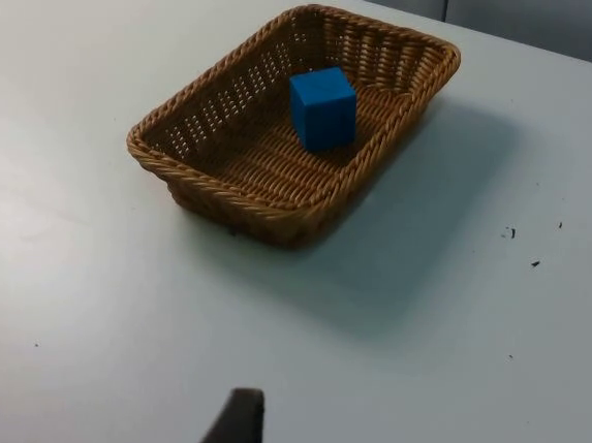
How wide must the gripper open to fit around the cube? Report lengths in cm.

About 6.1cm

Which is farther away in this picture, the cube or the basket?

The cube

